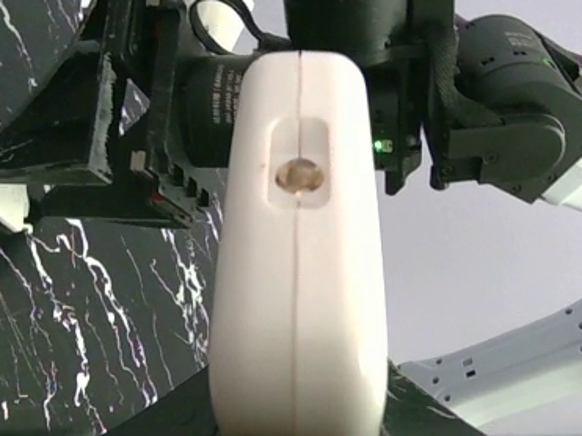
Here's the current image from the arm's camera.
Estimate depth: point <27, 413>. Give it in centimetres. 29.9 centimetres from the camera.
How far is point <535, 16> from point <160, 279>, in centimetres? Roughly 55.8 centimetres.
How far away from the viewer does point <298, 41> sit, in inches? Point <298, 41> sits about 10.3 inches away.
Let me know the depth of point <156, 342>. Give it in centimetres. Close to 44.2 centimetres.
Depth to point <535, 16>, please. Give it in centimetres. I'd estimate 74.1 centimetres.
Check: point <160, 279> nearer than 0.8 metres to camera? Yes.
